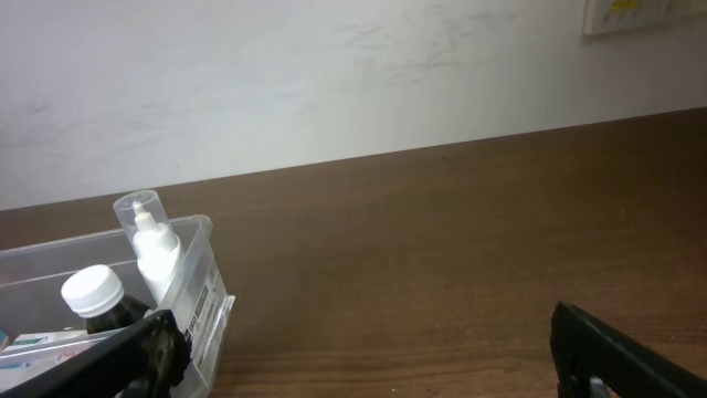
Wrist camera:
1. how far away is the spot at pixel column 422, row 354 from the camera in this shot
Close to 28 cm.
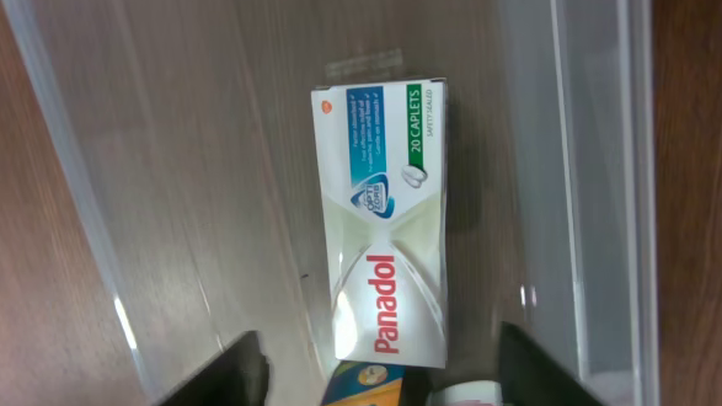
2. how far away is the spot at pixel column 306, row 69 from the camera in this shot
Close to 19 cm.
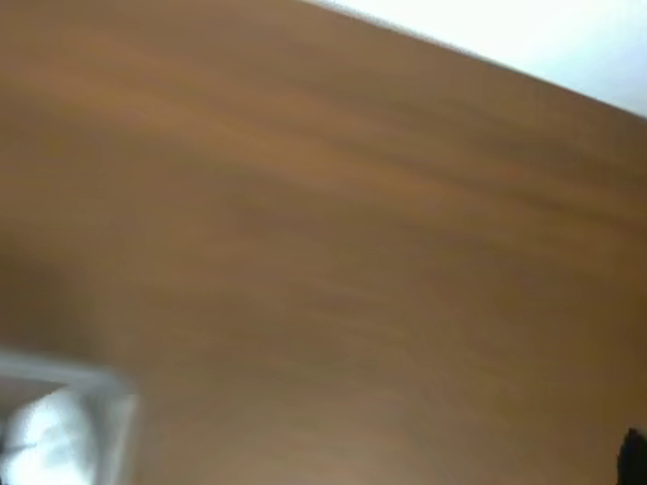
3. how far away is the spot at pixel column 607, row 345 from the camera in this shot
Close to 49 cm.
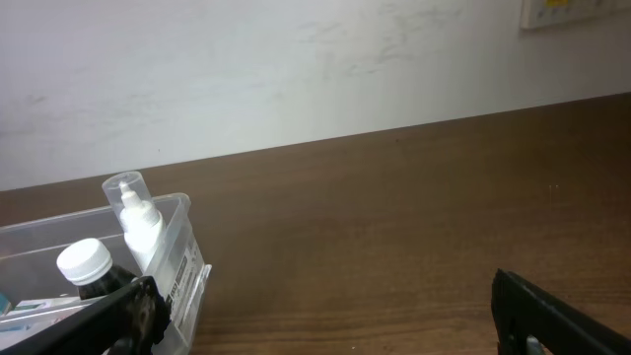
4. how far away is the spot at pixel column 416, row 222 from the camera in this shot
Close to 37 cm.
